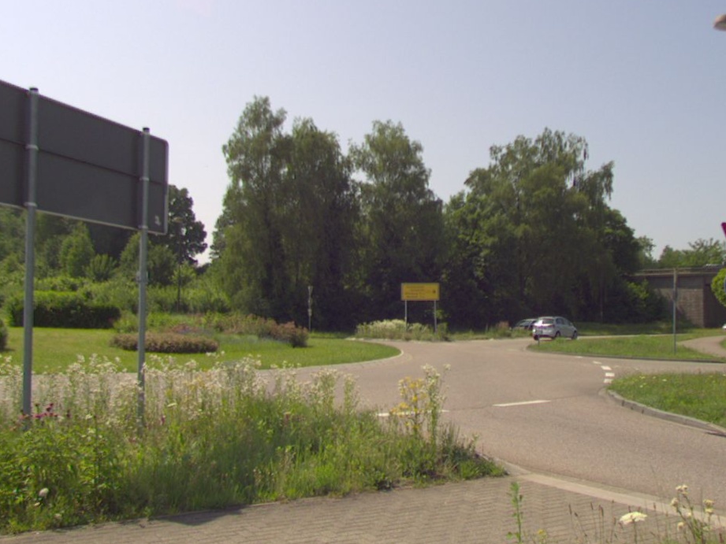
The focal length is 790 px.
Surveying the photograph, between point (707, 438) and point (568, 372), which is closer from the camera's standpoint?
point (707, 438)

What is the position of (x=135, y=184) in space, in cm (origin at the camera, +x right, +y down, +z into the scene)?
(-258, -97, 901)

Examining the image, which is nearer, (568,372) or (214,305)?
(568,372)

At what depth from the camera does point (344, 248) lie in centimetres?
6548

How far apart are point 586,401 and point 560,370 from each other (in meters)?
9.53

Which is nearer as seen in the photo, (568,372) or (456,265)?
(568,372)

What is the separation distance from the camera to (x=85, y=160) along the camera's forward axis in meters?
8.25

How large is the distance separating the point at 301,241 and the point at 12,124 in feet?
184

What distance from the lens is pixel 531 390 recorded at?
17.6 meters

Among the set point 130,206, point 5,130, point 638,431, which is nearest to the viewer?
point 5,130

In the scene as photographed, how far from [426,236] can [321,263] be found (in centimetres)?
1104

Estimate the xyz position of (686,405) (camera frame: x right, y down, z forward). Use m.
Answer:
(5.57, 2.25, 13.41)

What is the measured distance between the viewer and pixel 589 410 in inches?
545

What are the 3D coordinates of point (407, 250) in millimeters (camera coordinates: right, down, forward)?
(3725, -1706, 66231)

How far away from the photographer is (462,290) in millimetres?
76601

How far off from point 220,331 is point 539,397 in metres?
15.5

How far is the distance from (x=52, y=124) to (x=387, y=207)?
60.2m

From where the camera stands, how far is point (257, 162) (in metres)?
62.9

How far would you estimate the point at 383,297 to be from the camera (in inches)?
2687

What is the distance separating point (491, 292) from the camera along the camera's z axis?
74.4 metres

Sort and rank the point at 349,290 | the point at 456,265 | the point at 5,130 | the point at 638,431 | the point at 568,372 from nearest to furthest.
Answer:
1. the point at 5,130
2. the point at 638,431
3. the point at 568,372
4. the point at 349,290
5. the point at 456,265

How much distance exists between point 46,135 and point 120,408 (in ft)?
9.26

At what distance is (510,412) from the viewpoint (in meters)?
13.2
